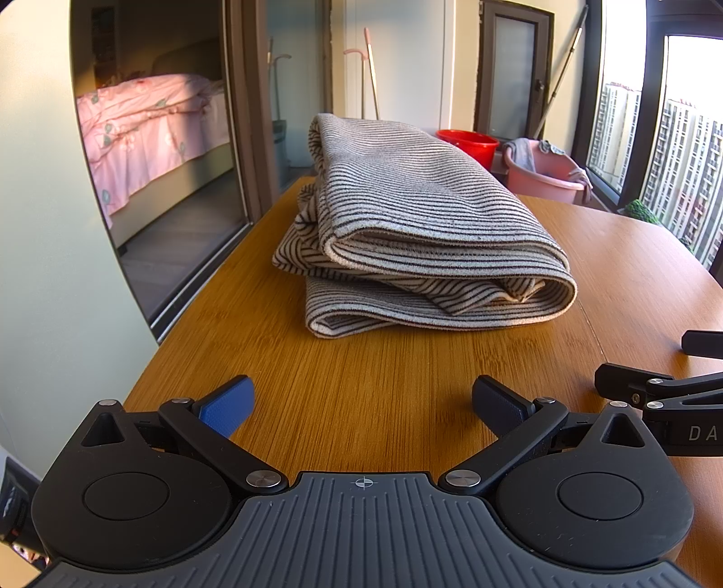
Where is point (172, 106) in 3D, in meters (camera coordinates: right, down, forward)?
(-0.858, -0.876, 1.194)

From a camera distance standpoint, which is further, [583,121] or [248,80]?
[583,121]

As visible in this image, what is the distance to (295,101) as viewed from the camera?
5.451ft

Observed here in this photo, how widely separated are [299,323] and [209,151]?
6.118 feet

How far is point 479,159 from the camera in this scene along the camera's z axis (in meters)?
1.549

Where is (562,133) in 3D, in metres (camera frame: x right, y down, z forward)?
(1.209, -0.979, 1.581)

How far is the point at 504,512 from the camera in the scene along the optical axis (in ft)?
0.162

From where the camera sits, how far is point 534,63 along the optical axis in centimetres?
138.5

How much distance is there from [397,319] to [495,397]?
7.9cm

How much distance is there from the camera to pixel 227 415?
10.7 centimetres

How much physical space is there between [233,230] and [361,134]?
1.173 m

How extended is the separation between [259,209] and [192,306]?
120.1 centimetres

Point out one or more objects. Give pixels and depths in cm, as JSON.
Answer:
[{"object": "wooden table", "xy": [361, 371], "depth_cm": 17.2}]

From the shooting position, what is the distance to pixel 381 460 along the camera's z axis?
133 millimetres

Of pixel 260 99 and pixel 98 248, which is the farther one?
pixel 260 99

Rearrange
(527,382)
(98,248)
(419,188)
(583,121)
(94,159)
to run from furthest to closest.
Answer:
(583,121) > (94,159) > (98,248) > (419,188) > (527,382)

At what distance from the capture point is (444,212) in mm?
169

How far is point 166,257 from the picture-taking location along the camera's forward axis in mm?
1189
